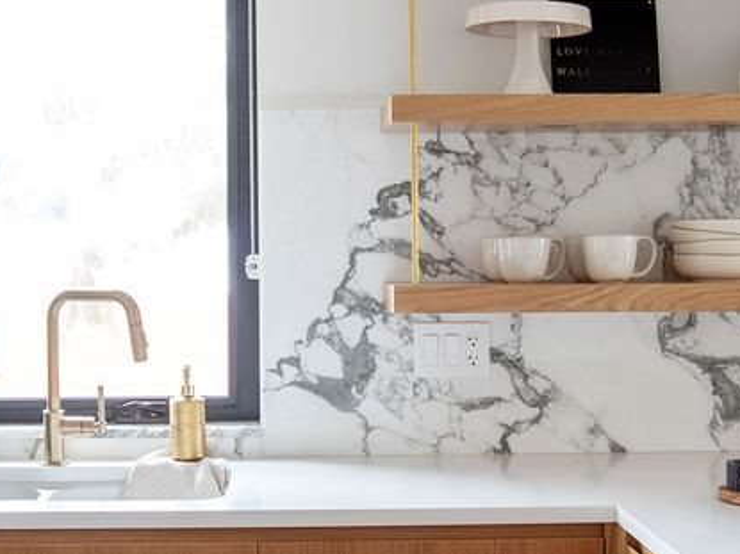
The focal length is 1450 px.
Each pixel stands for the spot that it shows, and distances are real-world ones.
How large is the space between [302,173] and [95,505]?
89 cm

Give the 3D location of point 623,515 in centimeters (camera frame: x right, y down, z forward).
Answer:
(39, 38, 241)

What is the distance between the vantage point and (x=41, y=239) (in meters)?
2.97

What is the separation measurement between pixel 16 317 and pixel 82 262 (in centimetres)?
18

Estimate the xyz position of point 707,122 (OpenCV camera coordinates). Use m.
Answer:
(0.59, -0.28, 2.77)

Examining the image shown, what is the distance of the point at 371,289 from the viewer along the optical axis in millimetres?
2979

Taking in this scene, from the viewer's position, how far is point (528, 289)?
2.74 m

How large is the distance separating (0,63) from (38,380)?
674mm

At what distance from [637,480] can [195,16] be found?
4.13 feet

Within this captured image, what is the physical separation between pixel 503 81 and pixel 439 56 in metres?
0.14

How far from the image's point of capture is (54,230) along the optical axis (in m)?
2.98

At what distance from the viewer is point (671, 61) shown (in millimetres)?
3061

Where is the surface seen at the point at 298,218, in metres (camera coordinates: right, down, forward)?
(-0.15, -0.12, 2.95)

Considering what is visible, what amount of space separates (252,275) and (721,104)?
0.94 meters

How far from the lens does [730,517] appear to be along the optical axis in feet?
7.70

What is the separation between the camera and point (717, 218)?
3033 millimetres

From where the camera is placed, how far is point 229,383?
3.03 m

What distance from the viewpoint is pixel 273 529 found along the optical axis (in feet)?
7.75
